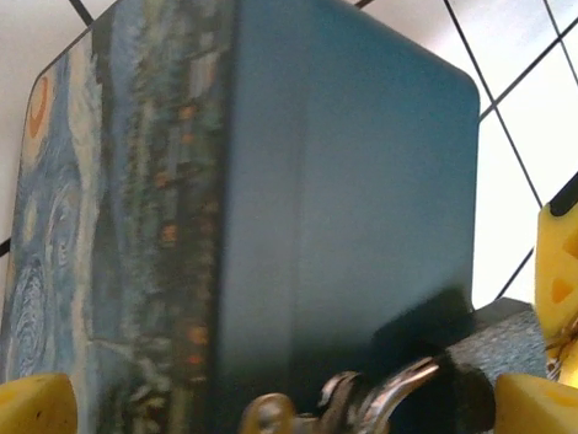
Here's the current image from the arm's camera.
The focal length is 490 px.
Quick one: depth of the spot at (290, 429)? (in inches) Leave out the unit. 3.1
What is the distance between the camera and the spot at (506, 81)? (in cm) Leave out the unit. 33.1
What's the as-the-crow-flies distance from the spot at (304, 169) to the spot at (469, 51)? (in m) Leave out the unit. 0.270
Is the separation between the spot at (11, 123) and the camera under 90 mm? no
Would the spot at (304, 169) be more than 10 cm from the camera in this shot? no
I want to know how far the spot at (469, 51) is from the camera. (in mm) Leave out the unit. 311
